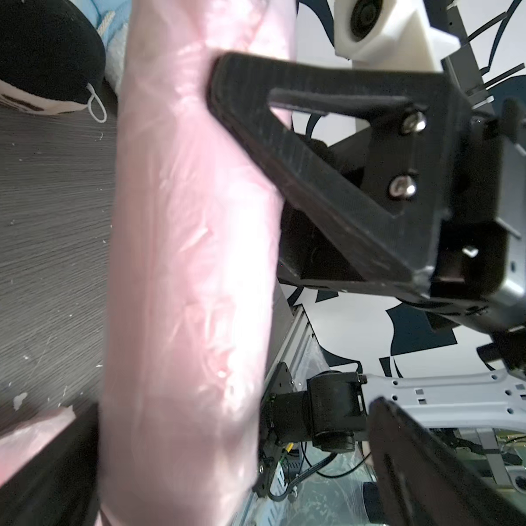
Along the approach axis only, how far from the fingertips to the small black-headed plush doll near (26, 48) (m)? 0.191 metres along the approach axis.
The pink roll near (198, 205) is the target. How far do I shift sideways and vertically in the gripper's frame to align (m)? Move 0.010 metres to the left and 0.064 metres up.
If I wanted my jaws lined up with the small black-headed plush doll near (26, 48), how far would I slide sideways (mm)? I'd say 154 millimetres to the left.
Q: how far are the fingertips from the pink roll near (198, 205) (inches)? The pink roll near (198, 205) is 2.6 inches away.
